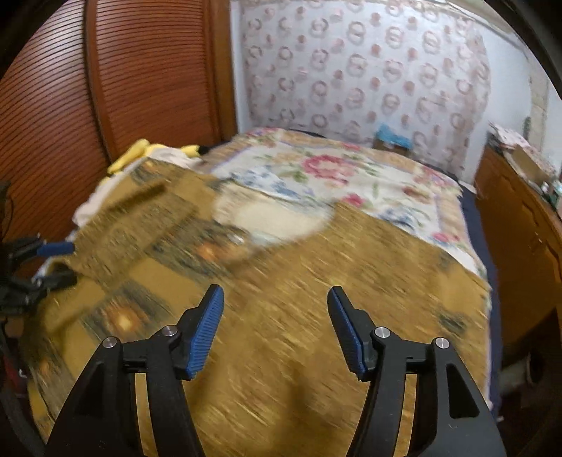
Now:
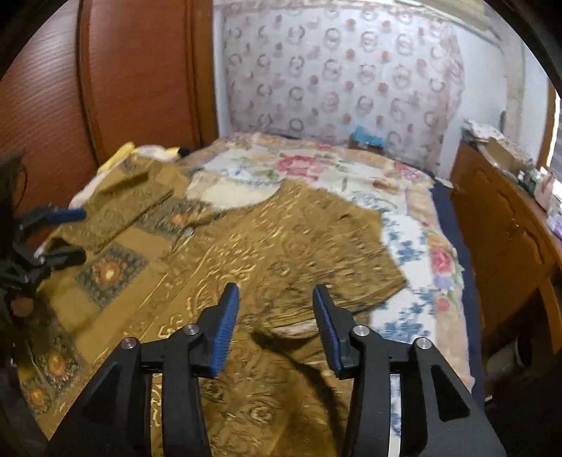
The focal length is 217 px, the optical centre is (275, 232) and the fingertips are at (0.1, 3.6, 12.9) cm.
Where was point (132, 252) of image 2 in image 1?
[152, 297]
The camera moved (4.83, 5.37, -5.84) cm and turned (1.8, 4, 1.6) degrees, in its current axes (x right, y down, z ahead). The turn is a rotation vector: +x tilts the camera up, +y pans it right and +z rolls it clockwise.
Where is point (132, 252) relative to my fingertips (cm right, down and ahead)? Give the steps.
In image 1: (152, 297)
Lens distortion: too large to triangulate
Depth ≈ 24.8 cm
Right of the camera ≈ -19.4 cm
Down from the camera ≈ 2.7 cm
From the fingertips = (right, down, depth) − fingertips = (-19.4, 2.7, 24.8) − (0.1, 3.6, 12.9) = (-19.5, -0.9, 11.9) cm
Between the fingers? no
